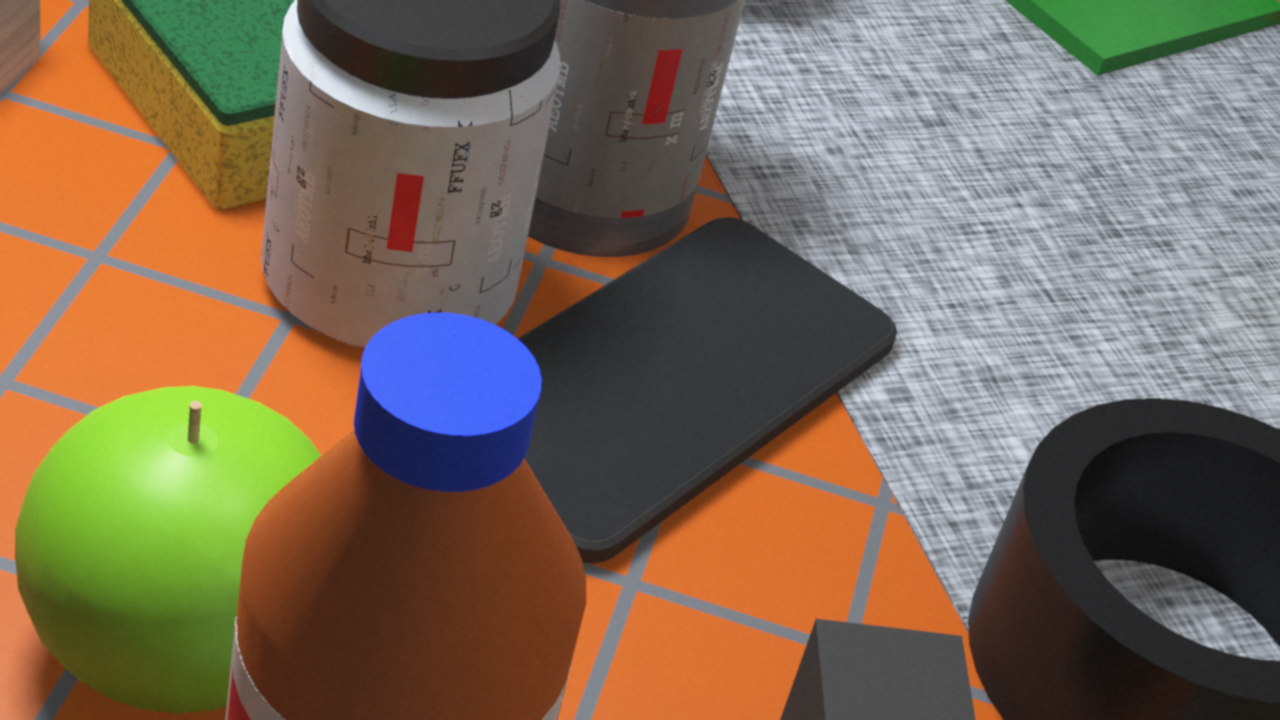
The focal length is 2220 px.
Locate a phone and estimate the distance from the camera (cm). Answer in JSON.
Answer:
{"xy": [686, 376], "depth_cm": 61.2}

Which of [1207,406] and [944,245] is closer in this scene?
[1207,406]

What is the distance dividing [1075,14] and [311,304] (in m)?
0.337

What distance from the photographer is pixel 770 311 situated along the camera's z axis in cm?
64.0

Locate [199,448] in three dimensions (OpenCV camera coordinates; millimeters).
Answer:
(-94, 19, 475)

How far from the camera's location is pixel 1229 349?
681 millimetres

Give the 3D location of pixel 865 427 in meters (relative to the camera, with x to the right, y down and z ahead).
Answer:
(0.063, 0.019, 0.623)

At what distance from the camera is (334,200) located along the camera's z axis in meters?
0.573

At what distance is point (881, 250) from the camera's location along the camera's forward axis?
2.250 feet

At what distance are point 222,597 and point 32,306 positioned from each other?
6.50 inches

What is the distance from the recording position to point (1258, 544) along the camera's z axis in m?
0.584

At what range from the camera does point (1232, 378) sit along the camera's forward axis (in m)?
0.671

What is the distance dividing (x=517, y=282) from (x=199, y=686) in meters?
0.184

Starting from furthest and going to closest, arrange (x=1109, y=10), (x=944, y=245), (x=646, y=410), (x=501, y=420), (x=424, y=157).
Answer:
(x=1109, y=10) > (x=944, y=245) > (x=646, y=410) > (x=424, y=157) > (x=501, y=420)

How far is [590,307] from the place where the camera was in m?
0.626

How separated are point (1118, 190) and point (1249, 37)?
0.432ft

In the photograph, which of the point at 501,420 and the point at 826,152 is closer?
the point at 501,420

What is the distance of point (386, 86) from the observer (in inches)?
21.64
